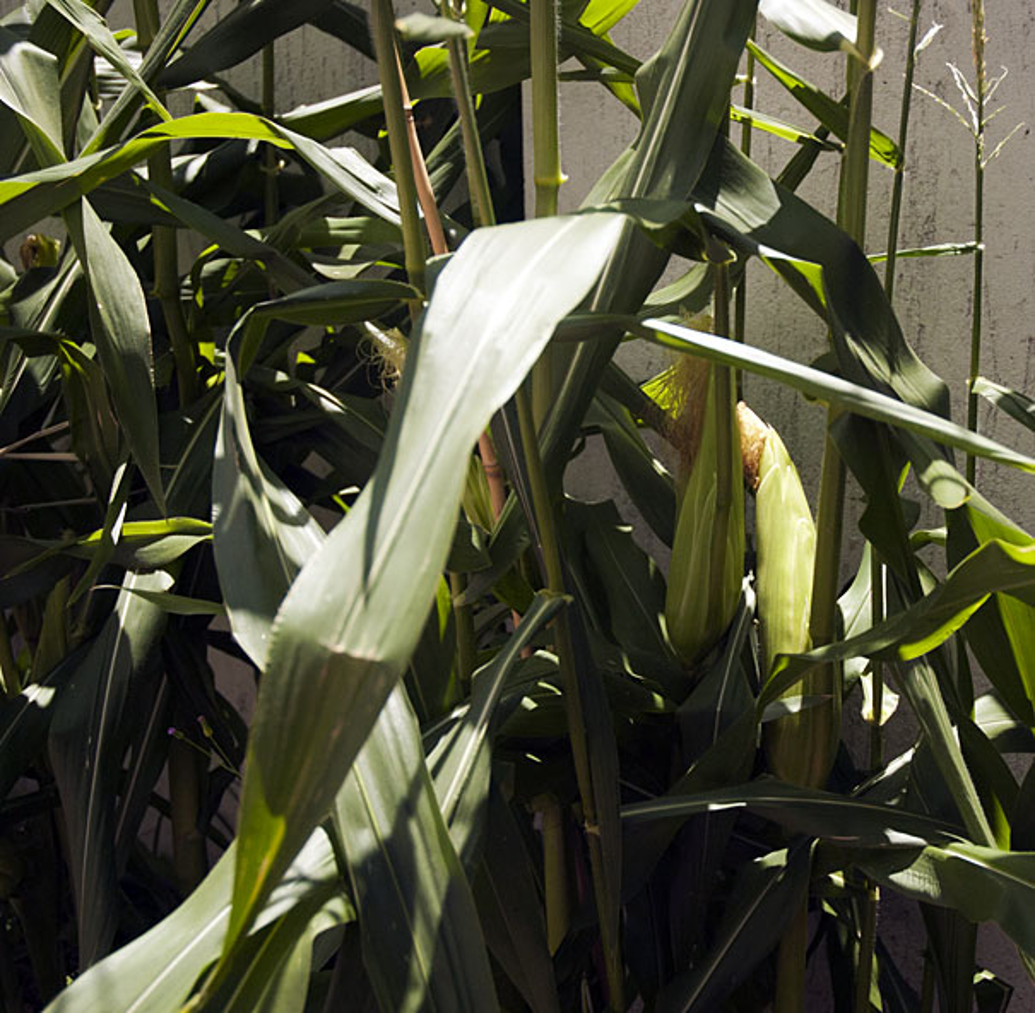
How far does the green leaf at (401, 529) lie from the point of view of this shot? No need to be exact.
Roughly 96 cm.
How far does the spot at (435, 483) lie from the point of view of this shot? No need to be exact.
Roughly 96 cm.
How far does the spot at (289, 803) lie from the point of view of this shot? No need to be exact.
Roughly 94 cm.
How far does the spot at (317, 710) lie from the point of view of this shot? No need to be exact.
Roughly 94 cm.
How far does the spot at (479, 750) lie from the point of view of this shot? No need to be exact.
Roughly 132 cm.
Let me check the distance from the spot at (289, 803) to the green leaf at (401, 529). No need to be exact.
Best guess: 17 cm.
